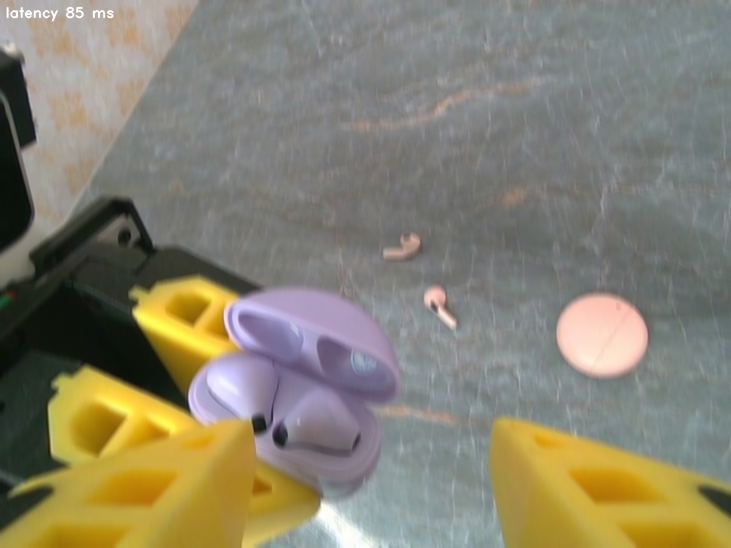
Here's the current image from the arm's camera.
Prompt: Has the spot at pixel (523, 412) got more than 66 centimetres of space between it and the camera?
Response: Nope

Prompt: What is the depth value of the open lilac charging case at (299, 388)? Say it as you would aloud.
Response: Eleven centimetres

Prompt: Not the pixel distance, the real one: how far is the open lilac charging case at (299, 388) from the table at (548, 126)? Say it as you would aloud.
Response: Thirty-one centimetres

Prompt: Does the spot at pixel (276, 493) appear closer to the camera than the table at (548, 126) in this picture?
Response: Yep

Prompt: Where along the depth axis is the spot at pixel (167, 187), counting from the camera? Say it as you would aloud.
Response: Fifty-two centimetres

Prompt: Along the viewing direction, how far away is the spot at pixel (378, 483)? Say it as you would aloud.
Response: Thirty-one centimetres

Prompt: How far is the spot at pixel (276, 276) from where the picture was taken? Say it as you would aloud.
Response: Forty-one centimetres

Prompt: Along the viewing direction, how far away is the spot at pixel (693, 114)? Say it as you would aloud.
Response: Thirty centimetres

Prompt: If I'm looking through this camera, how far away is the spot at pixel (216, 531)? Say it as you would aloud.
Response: Seven centimetres

